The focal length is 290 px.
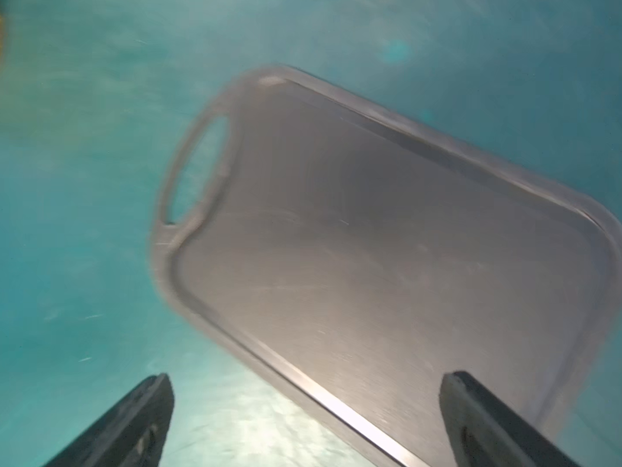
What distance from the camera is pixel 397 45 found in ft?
0.760

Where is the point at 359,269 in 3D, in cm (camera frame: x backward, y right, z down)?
(-21.7, 3.5, 2.5)

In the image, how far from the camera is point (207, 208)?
242 mm

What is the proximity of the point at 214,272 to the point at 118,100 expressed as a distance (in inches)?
7.30

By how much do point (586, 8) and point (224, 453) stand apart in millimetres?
396

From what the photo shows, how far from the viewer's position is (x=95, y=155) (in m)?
0.269

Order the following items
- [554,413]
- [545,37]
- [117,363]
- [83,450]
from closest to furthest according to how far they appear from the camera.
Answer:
[83,450], [554,413], [545,37], [117,363]

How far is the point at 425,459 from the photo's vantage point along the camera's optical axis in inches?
7.72

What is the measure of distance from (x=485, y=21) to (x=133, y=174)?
1.011 ft

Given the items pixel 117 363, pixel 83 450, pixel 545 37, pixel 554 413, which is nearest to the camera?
pixel 83 450

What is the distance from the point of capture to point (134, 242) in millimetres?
250

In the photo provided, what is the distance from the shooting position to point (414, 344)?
0.205 metres

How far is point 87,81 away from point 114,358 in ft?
0.820

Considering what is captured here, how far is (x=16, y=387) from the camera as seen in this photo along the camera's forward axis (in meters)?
0.255

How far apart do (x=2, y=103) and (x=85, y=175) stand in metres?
0.142

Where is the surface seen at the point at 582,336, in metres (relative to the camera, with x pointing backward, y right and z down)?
(-0.189, 0.170, 0.060)

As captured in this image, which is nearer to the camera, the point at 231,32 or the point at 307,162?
the point at 307,162

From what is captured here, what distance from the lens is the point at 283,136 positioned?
239 mm

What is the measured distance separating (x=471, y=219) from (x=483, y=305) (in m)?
0.055

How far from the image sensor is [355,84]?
0.767 feet

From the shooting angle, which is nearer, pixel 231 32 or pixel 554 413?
pixel 554 413

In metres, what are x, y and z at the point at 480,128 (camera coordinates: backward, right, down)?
(-0.214, 0.120, -0.069)

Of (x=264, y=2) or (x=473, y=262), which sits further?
(x=264, y=2)
